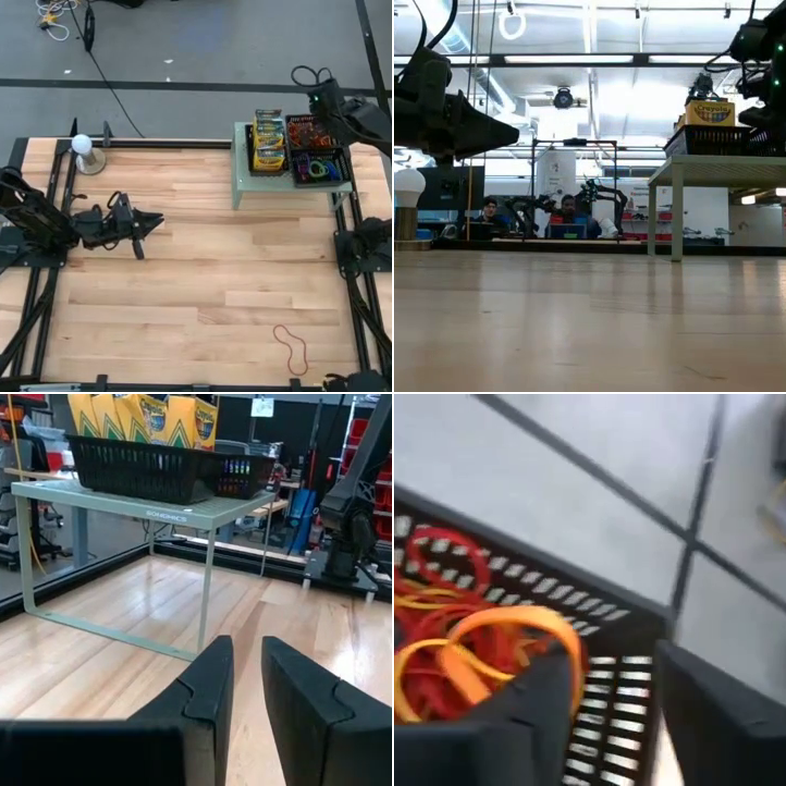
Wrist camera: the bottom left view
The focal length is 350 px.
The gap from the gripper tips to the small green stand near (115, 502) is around 277 mm.
